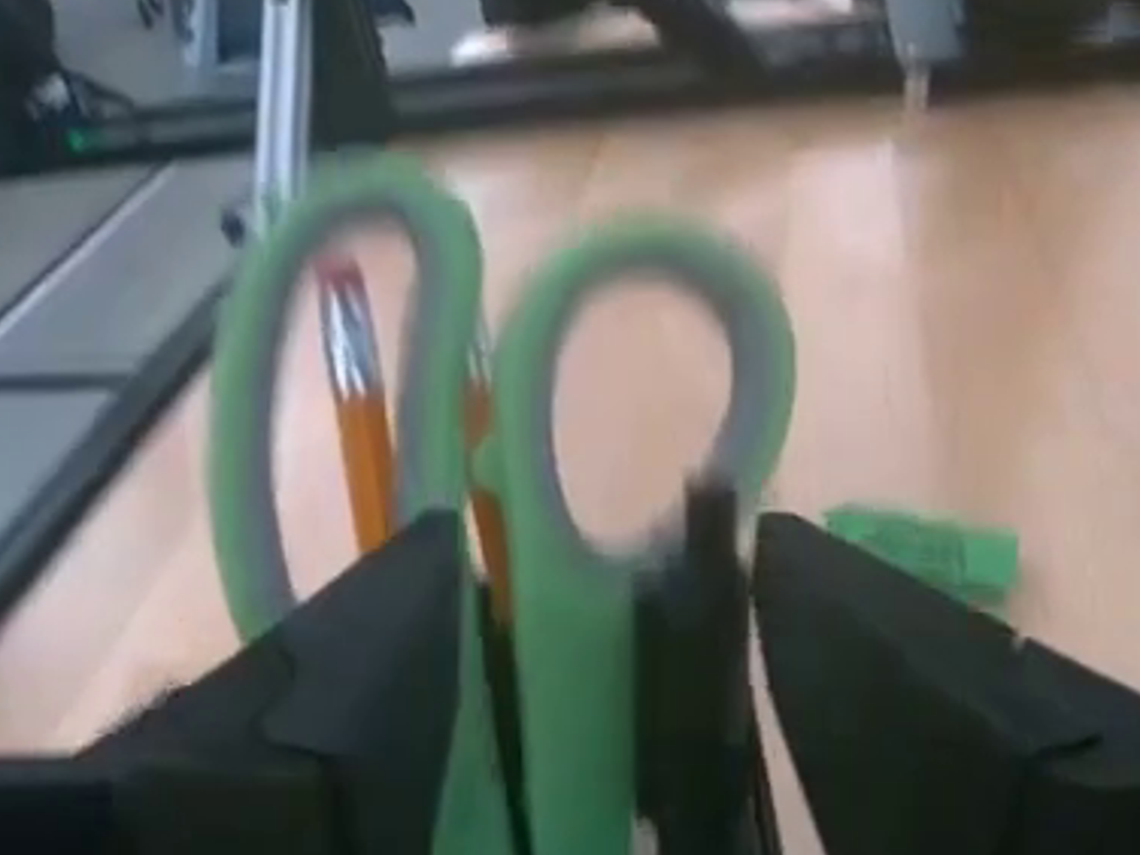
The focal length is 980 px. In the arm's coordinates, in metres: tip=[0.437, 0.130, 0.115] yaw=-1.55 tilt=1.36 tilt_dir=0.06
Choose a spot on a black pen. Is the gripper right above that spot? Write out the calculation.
Black pen: pixel (704, 620)
Where the gripper would land: (638, 622)
Error right in the picture ≈ 0.008 m
Error up in the picture ≈ -0.002 m
Picture right, in the arm's axes = (cos(yaw), sin(yaw)) = (cos(-1.55), sin(-1.55)) = (0.021, -1.000)
Picture up, in the arm's axes = (-sin(yaw), cos(yaw)) = (1.000, 0.021)
Move = error right × picture right + error up × picture up = 0.008 × (0.021, -1.000) + (-0.002) × (1.000, 0.021) = (-0.002, -0.008) m
Target = tip + move = (0.437, 0.130) + (-0.002, -0.008) = (0.435, 0.122) m
Length of the move = √((-0.002)² + (-0.008)²) = 0.008 m
Lined up (within 0.02 m)? 0.008 < 0.02, so yes
